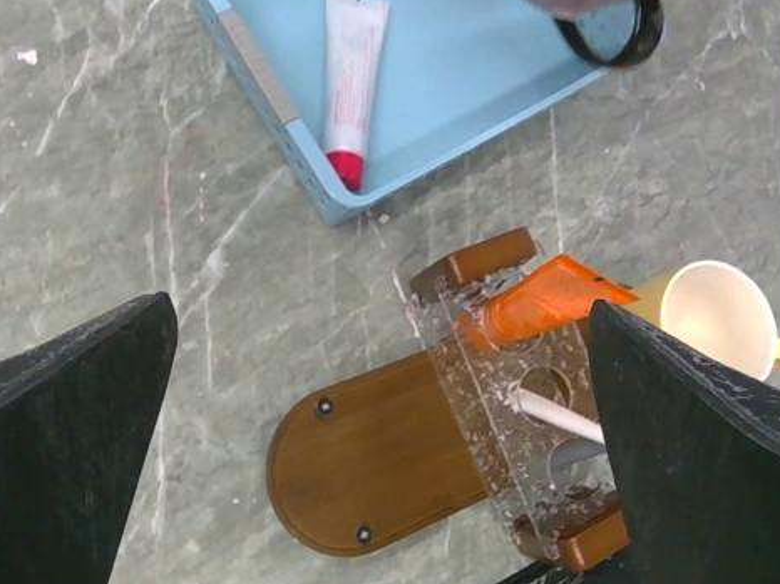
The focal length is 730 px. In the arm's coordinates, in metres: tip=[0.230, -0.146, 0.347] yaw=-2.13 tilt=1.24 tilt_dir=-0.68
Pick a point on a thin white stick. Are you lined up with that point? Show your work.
Thin white stick: at (531, 404)
Going straight down, the gripper lands at: (229, 423)
Error right in the image ≈ 0.163 m
Error up in the image ≈ 0.010 m
Image right, in the arm's axes = (cos(yaw), sin(yaw)) = (cos(-2.13), sin(-2.13)) = (-0.531, -0.848)
Image up, in the arm's axes = (-sin(yaw), cos(yaw)) = (0.848, -0.531)
Move = error right × image right + error up × image up = 0.163 × (-0.531, -0.848) + 0.010 × (0.848, -0.531) = (-0.078, -0.144) m
Target = tip + move = (0.230, -0.146) + (-0.078, -0.144) = (0.152, -0.290) m
Distance to move = √((-0.078)² + (-0.144)²) = 0.164 m
Lined up (within 0.02 m)? 0.164 ≥ 0.02, so no
